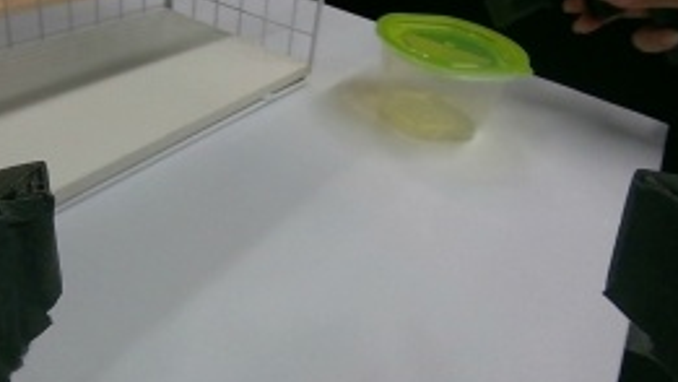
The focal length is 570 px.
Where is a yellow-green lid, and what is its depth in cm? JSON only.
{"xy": [448, 42], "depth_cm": 39.0}
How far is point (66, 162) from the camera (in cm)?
29.4
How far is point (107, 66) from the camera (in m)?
0.392
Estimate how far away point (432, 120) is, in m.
0.383
